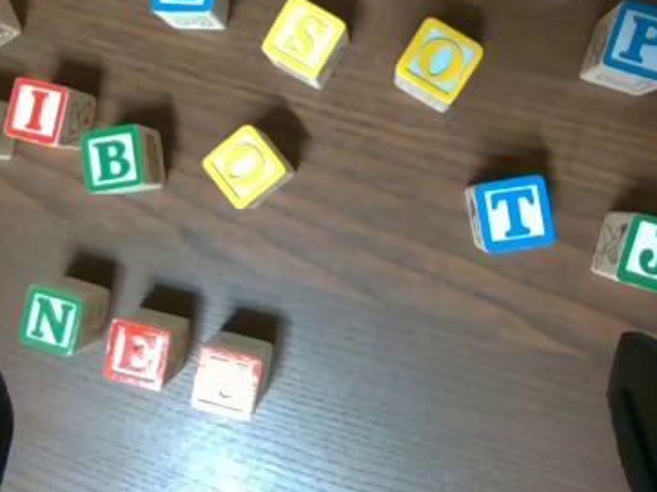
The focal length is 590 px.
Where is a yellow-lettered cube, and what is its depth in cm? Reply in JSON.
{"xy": [305, 42], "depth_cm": 27.1}
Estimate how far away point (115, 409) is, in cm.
31.4
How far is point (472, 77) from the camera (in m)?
0.288
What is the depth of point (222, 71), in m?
0.308
